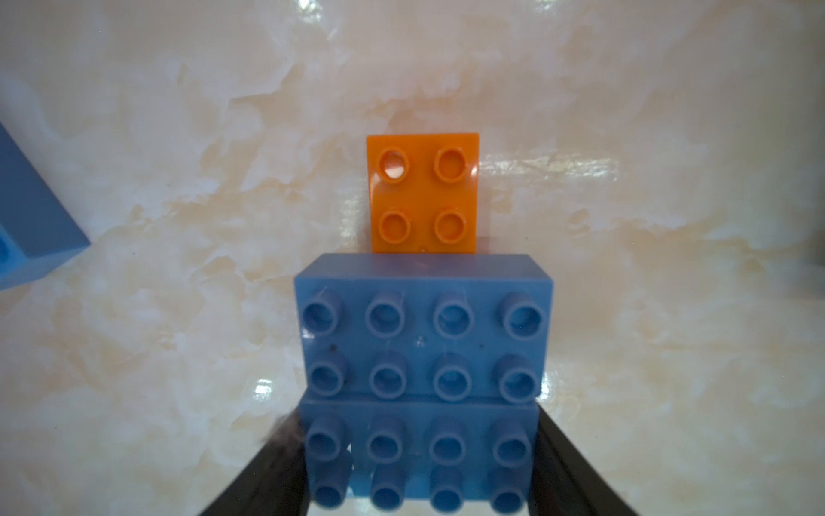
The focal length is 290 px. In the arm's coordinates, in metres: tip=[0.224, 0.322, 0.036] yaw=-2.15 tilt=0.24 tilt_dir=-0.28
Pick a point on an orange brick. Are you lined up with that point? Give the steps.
Orange brick: pixel (422, 167)
Going straight down, the gripper lands at: (412, 419)
Offset right in the image: about 0.002 m
Offset up in the image: about 0.074 m
Image right, in the arm's axes = (cos(yaw), sin(yaw)) = (cos(-2.15), sin(-2.15)) = (-0.547, -0.837)
Image up, in the arm's axes = (-sin(yaw), cos(yaw)) = (0.837, -0.547)
Move = offset right * image right + offset up * image up = 0.002 * (-0.547, -0.837) + 0.074 * (0.837, -0.547) = (0.061, -0.042) m
New position = tip + move = (0.224, 0.322) + (0.061, -0.042) = (0.285, 0.280) m
Distance to move = sqrt(0.061^2 + (-0.042)^2) = 0.074 m
Lined up (within 0.02 m)? 0.074 >= 0.02, so no
